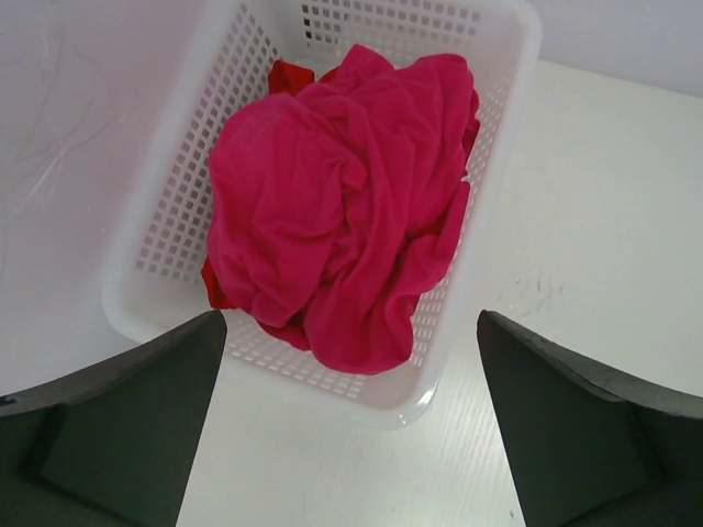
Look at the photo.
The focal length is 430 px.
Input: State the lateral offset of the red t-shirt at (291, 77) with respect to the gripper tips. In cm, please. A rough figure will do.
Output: Left 6 centimetres.
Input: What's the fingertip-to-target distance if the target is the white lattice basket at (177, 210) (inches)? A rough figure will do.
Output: Roughly 11 inches.
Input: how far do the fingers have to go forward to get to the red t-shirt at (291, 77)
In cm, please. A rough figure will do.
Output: Roughly 32 centimetres.
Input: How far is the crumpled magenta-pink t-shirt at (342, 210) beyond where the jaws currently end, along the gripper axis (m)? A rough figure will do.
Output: Roughly 0.16 metres.
